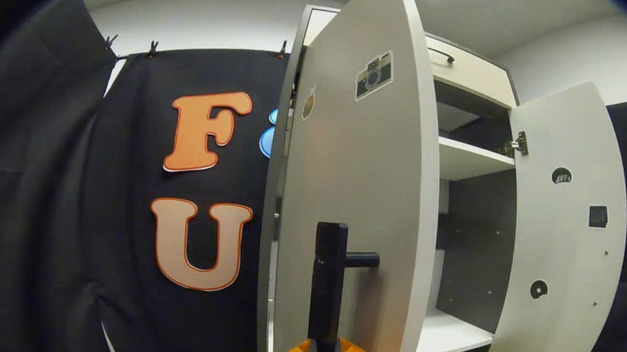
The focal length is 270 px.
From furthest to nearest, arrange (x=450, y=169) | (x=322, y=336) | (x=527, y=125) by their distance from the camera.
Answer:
(x=450, y=169)
(x=527, y=125)
(x=322, y=336)

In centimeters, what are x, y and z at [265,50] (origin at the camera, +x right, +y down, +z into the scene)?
(-10.5, -31.1, 50.0)

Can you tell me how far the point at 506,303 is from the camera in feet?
0.719

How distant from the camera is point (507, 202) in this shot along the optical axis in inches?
10.90

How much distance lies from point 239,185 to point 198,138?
12.5 cm

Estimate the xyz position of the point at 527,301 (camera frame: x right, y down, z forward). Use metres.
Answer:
(0.245, 0.149, 0.188)

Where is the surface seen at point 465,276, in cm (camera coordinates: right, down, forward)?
(23.9, 17.0, 32.7)

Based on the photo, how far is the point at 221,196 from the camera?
1.365 feet

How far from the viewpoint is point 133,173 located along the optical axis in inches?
15.92

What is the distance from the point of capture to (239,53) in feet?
1.604

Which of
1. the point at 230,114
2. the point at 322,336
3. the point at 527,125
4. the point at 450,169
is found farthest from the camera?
the point at 230,114

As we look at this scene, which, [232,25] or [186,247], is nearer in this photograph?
[186,247]

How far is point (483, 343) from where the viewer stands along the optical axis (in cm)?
21.0

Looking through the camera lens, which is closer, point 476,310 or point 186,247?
point 476,310

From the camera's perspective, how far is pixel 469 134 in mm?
363

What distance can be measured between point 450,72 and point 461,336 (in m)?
0.386

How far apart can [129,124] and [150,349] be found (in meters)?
0.530

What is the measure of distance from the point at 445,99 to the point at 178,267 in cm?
50.9

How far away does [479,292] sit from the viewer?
0.943ft

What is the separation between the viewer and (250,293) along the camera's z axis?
39.4cm

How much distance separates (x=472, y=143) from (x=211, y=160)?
0.428 metres

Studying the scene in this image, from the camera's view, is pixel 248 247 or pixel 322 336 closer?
pixel 322 336

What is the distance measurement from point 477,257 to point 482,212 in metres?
0.077
